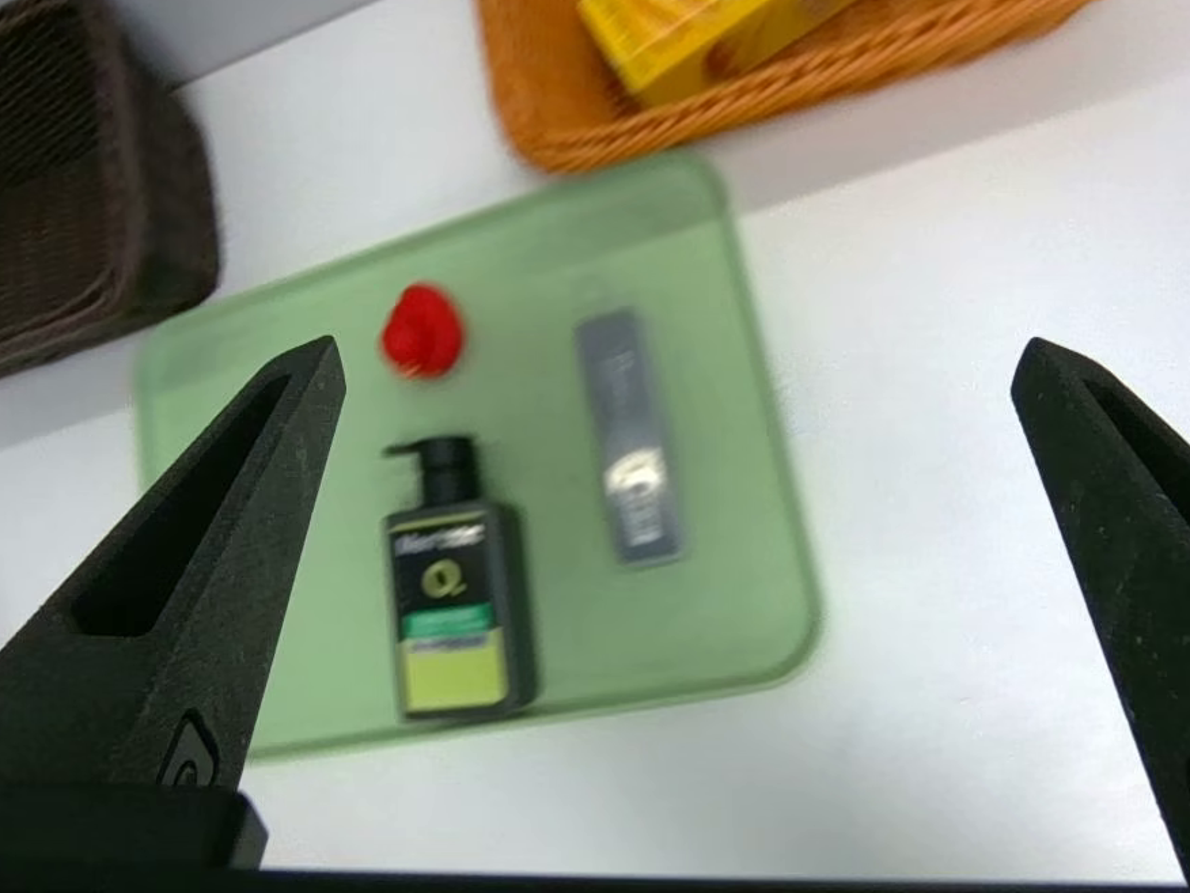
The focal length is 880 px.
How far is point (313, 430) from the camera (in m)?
0.111
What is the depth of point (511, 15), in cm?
41.6
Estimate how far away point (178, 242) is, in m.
0.499
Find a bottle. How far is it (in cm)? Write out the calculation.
Pixel: (455, 551)
Endpoints: (444, 437), (469, 717)
Span in pixels = √((469 − 444)² + (717 − 437)²) = 281 px
Real span ≈ 13.5 cm
Depth = focal length × real span / span in pixels = 880 × 13.5 / 281 = 42.3 cm
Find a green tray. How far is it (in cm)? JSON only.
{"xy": [683, 629], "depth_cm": 42.0}
